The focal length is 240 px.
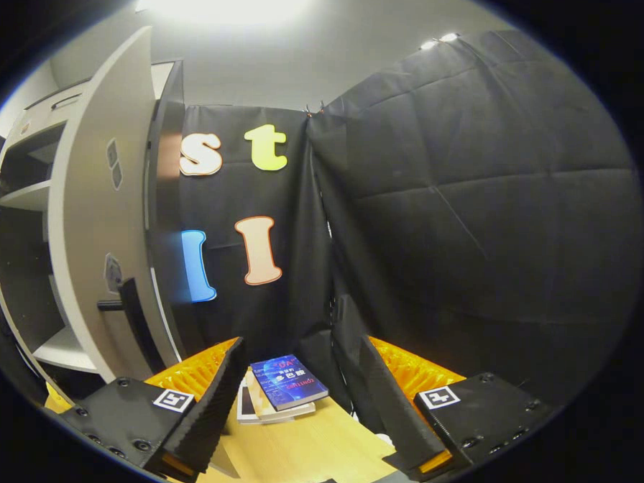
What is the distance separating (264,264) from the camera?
930 millimetres

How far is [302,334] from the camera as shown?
993 millimetres

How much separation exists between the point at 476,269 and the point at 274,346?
0.89 m

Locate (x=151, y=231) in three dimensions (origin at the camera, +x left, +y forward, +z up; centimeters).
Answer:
(25.9, 28.2, 1.9)

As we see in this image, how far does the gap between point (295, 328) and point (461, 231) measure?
832mm

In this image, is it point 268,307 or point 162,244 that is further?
point 268,307

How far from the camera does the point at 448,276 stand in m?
0.54

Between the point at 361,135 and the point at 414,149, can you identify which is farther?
the point at 361,135

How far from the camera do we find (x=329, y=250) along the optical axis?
1.01 meters

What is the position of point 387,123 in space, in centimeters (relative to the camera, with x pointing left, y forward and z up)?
(-22.0, 63.8, 42.8)

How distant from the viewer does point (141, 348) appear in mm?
117

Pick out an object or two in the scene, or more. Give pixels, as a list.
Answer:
- wooden table (300,447)

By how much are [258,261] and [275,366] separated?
475 millimetres

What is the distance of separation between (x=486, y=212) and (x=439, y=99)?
14.27 inches

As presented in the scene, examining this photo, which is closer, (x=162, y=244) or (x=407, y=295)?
(x=162, y=244)

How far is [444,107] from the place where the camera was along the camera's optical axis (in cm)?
45.0

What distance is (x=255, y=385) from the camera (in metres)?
0.59

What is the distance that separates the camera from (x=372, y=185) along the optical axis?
74.1 cm
